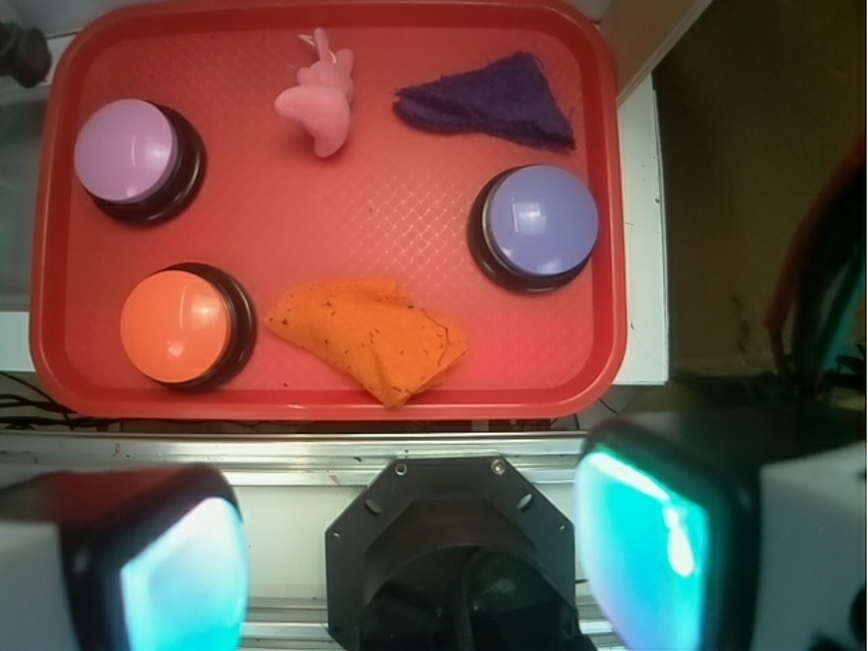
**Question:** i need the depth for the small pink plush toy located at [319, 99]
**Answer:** 0.272 m

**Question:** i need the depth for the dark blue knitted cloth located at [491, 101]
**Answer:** 0.305 m

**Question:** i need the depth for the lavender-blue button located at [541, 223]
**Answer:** 0.283 m

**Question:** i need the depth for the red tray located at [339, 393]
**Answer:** 0.303 m

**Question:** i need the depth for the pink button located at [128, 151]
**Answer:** 0.279 m

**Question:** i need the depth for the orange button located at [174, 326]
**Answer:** 0.271 m

